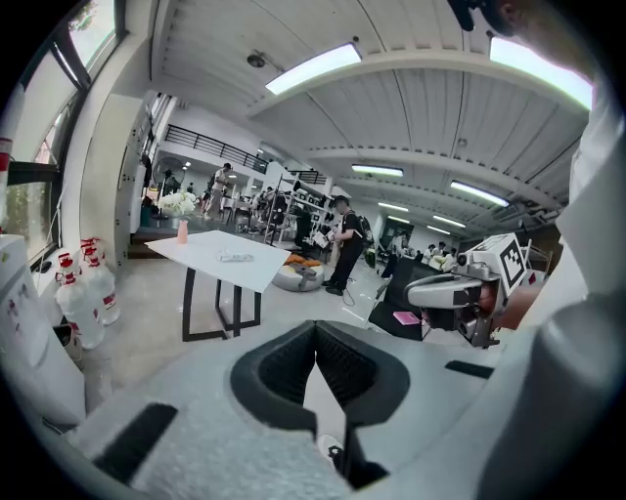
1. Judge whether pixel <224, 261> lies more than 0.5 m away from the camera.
yes
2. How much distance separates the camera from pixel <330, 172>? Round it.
4.6 m
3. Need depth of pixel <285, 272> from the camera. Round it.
2.1 m
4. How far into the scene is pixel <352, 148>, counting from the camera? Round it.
3.0 m
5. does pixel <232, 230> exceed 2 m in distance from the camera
yes
